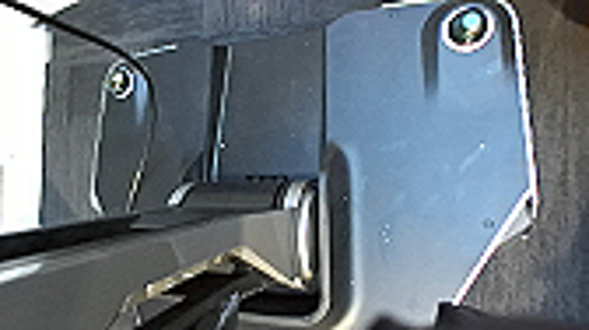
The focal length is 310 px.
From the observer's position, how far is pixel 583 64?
533mm
